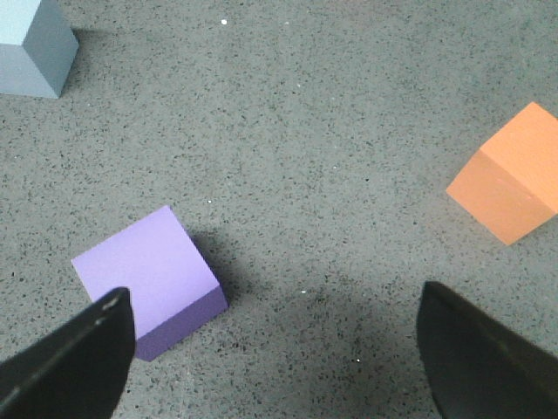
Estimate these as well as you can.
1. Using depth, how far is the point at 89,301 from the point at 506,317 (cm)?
28.0 centimetres
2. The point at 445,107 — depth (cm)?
36.6 centimetres
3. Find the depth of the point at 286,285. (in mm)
297 millimetres
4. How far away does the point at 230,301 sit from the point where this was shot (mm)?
292 millimetres
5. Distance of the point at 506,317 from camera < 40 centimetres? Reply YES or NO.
YES
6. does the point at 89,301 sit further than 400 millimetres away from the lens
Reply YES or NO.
NO
